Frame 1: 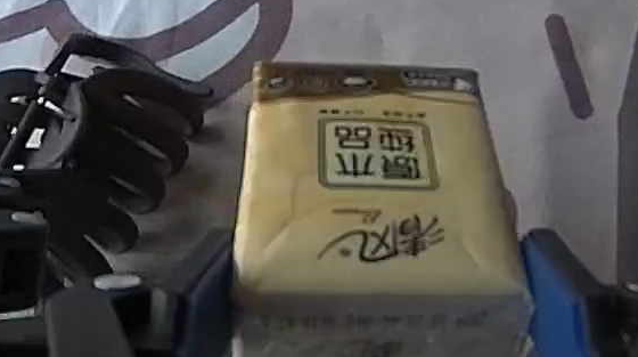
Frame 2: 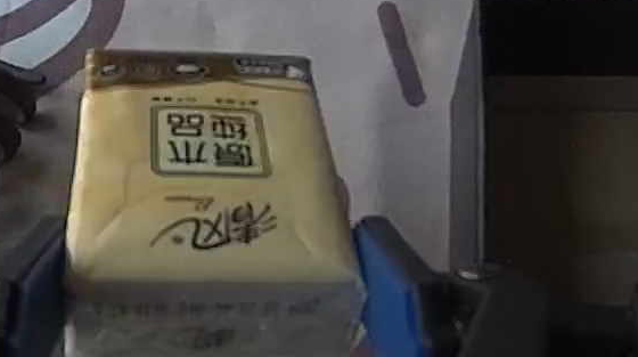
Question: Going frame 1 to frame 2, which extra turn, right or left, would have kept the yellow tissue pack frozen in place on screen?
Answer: left

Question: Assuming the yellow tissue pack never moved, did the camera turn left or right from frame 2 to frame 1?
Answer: left

